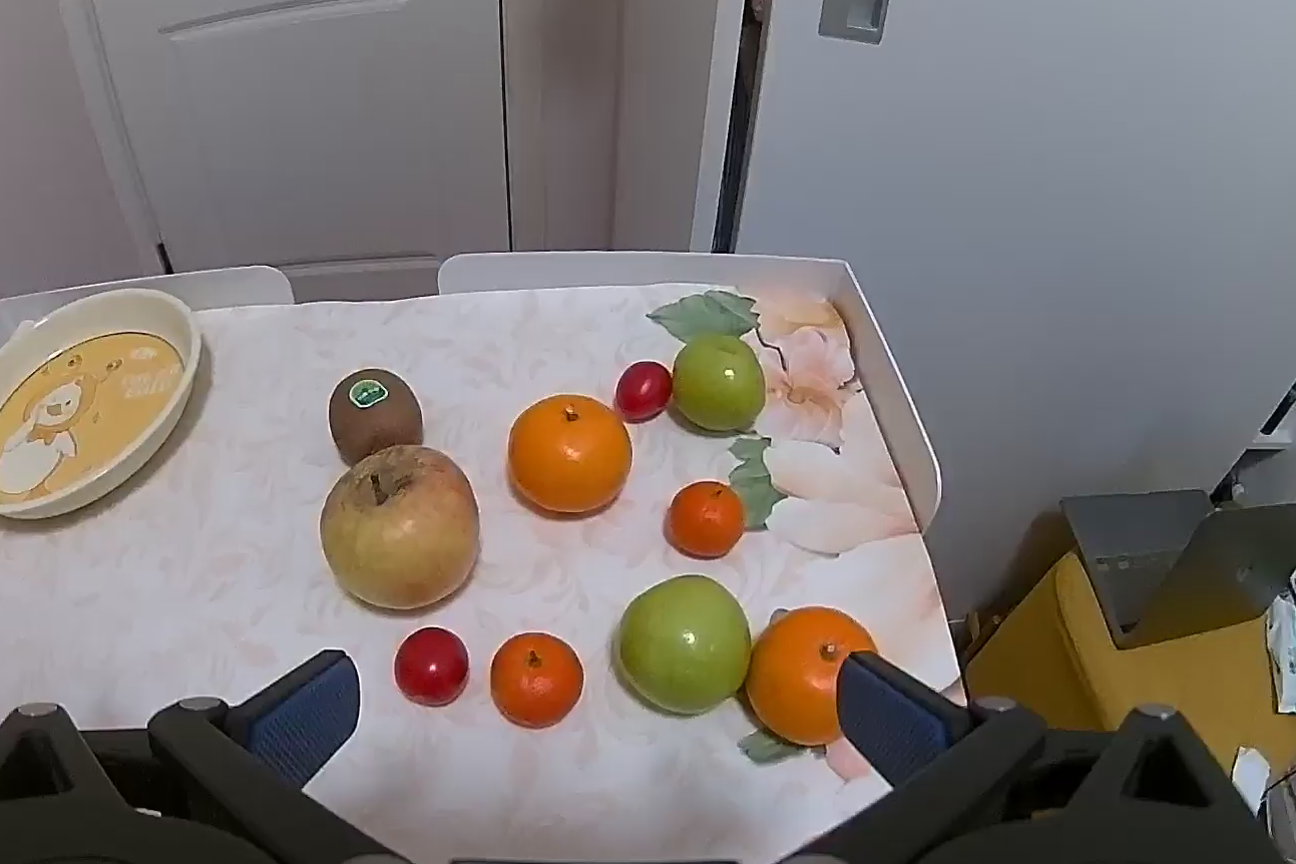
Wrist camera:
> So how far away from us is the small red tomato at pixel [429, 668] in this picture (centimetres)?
I'd say 29.8 centimetres.
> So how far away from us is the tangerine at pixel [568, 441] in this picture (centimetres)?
I'd say 35.1 centimetres.
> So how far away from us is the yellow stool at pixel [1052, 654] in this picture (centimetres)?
I'd say 77.4 centimetres.
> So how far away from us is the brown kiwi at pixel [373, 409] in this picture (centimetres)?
I'd say 37.4 centimetres.
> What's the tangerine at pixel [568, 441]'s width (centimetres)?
That'd be about 5.9 centimetres.
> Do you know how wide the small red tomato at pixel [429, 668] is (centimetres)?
About 3.1 centimetres.
